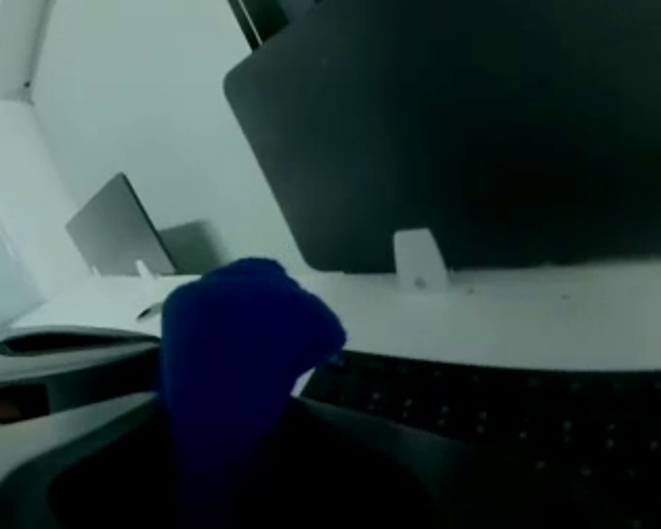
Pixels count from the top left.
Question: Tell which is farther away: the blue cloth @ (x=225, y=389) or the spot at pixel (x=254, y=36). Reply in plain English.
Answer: Of the blue cloth @ (x=225, y=389) and the spot at pixel (x=254, y=36), the camera is farther from the spot at pixel (x=254, y=36).

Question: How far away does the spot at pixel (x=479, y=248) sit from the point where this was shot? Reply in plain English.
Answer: The spot at pixel (x=479, y=248) appears at a camera distance of 26.2 centimeters.

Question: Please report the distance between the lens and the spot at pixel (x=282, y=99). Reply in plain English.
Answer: The estimated depth of the spot at pixel (x=282, y=99) from the camera is 25.8 centimeters.

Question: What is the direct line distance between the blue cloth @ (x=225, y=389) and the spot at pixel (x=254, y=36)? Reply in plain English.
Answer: The vector from the blue cloth @ (x=225, y=389) to the spot at pixel (x=254, y=36) has a length of 56.0 centimeters.

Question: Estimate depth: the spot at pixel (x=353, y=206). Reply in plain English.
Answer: The camera sees the spot at pixel (x=353, y=206) at a depth of 29.3 centimeters.

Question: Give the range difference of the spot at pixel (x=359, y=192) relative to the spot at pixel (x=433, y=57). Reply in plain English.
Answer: Depth-wise, the spot at pixel (x=359, y=192) exceeds the spot at pixel (x=433, y=57) by 8.8 centimeters.

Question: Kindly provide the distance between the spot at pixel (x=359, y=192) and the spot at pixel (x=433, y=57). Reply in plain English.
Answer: Between the spot at pixel (x=359, y=192) and the spot at pixel (x=433, y=57), the distance is 12.3 centimeters.

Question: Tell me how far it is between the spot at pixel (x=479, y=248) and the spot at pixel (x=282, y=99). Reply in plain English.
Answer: Straight-line distance, the spot at pixel (x=479, y=248) to the spot at pixel (x=282, y=99): 20.7 centimeters.

